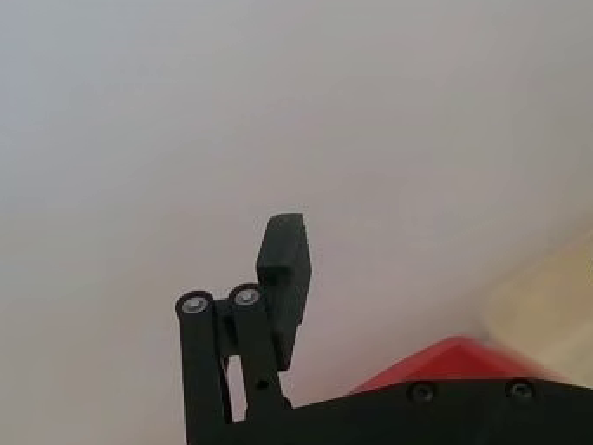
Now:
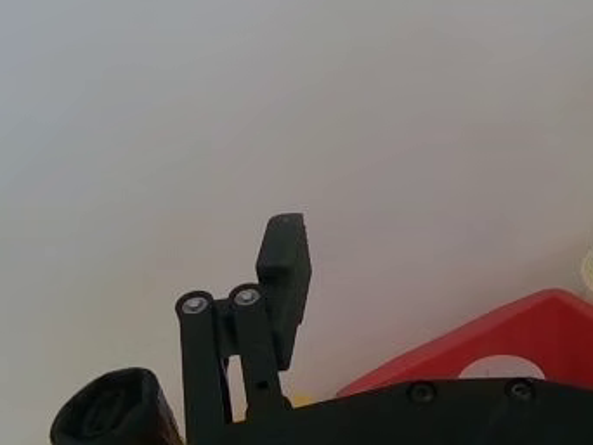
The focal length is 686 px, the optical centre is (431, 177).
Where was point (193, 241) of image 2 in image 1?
[49, 318]
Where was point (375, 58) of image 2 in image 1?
[252, 103]
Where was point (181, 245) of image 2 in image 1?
[35, 324]
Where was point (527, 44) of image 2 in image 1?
[419, 80]
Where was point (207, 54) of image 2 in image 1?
[54, 110]
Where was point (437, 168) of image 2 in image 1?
[329, 216]
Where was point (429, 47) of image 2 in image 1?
[312, 89]
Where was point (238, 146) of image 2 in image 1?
[98, 209]
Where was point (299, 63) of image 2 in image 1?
[165, 113]
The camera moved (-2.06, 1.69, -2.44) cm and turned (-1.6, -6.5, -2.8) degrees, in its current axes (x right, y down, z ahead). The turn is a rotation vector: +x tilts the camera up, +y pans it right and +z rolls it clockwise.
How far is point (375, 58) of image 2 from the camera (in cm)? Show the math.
In image 1: (252, 103)
Lens distortion: small
Without the rotation = (252, 103) rotated by (1.6, 6.5, 2.8) degrees = (337, 79)
Shift in x = 337 - 375 = -38 px
Pixels from centre = 337 - 431 = -94 px
Depth = (focal length * move right - pixels from centre * move ahead) / shift = (686 * (-2.06) - (-94) * (-2.44)) / (-38) = (-1413.16 - 229.36) / (-38) = -1642.52 / (-38) = 43.2 cm
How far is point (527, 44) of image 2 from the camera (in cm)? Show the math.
In image 1: (419, 80)
Lens distortion: small
Without the rotation = (419, 80) rotated by (1.6, 6.5, 2.8) degrees = (502, 61)
Shift in x = 502 - 527 = -25 px
Pixels from centre = 502 - 431 = 71 px
Depth = (focal length * move right - pixels from centre * move ahead) / shift = (686 * (-2.06) - 71 * (-2.44)) / (-25) = (-1413.16 - (-173.24)) / (-25) = -1239.92 / (-25) = 49.6 cm
